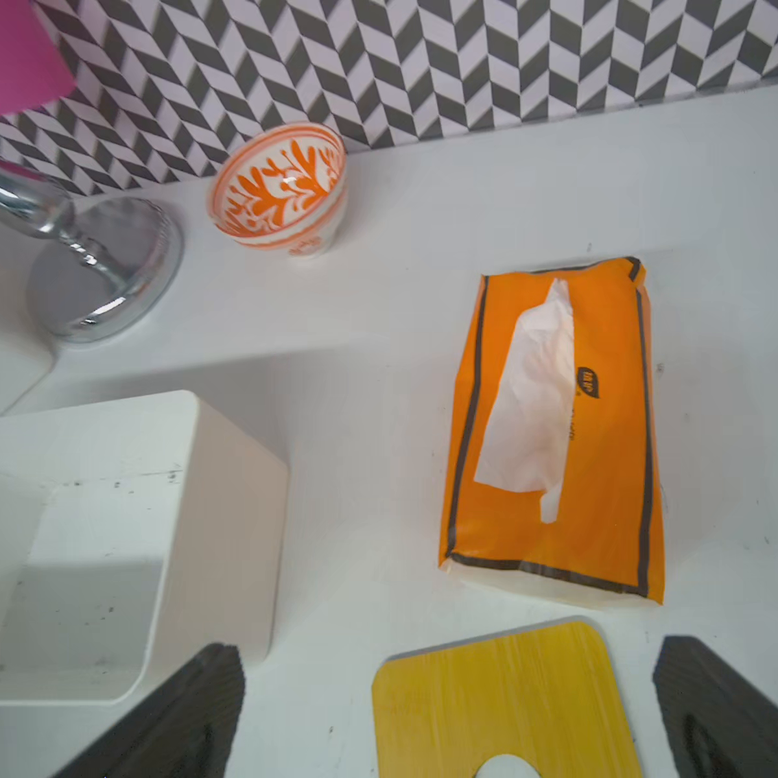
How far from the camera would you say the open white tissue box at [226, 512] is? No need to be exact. 23 cm
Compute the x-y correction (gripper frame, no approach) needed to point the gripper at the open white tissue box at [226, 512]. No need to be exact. left 10 cm, then down 6 cm
